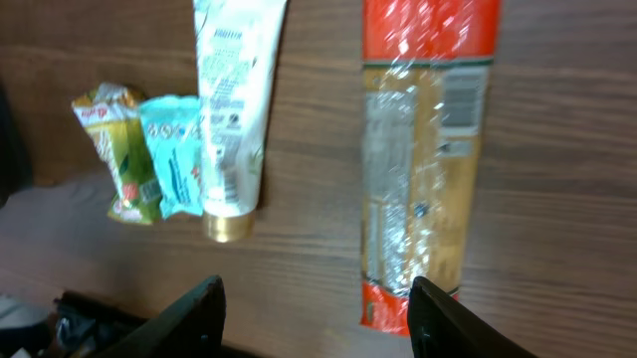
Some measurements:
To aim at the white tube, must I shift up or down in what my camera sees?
up
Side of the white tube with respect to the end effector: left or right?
left
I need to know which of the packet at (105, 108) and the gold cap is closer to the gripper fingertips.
gold cap
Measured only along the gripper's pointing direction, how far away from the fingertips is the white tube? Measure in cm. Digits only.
19.6
